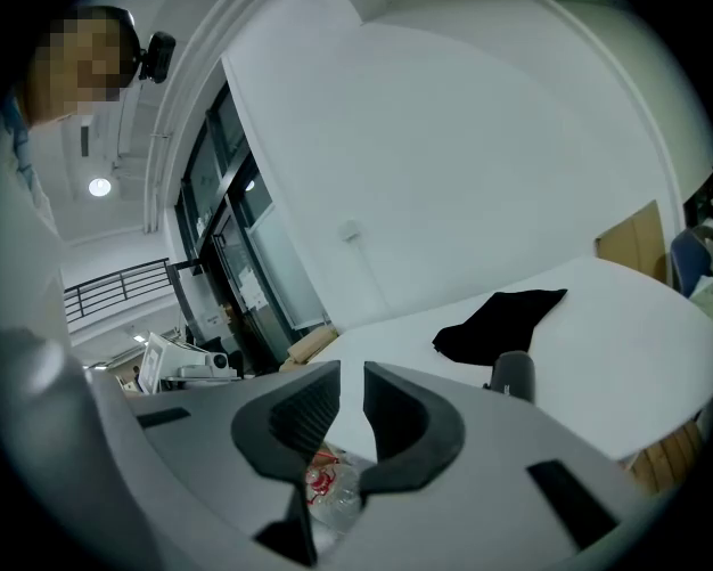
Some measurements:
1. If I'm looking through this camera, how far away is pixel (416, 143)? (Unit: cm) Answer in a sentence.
The z-distance from the camera to pixel (416, 143) is 59.7 cm.
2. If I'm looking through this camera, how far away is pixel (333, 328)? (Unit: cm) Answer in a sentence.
The z-distance from the camera to pixel (333, 328) is 103.5 cm.
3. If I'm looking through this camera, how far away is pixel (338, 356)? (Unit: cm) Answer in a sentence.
The z-distance from the camera to pixel (338, 356) is 71.9 cm.
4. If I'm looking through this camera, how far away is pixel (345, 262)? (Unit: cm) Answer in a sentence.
The z-distance from the camera to pixel (345, 262) is 92.0 cm.
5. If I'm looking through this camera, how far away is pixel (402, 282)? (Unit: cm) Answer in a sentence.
The z-distance from the camera to pixel (402, 282) is 81.9 cm.
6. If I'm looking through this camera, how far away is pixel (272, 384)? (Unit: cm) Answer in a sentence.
The z-distance from the camera to pixel (272, 384) is 7.2 cm.
